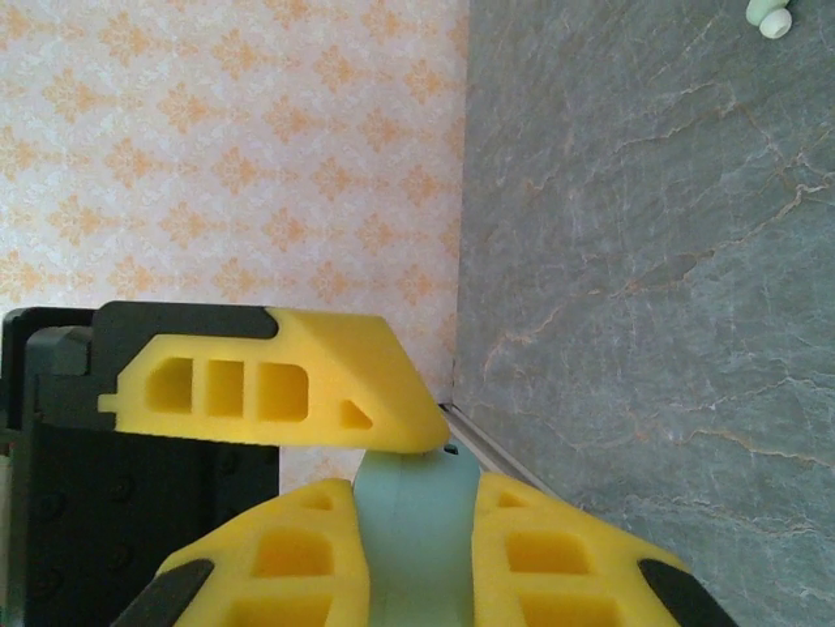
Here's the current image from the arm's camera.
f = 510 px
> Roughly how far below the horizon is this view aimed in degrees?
approx. 17°
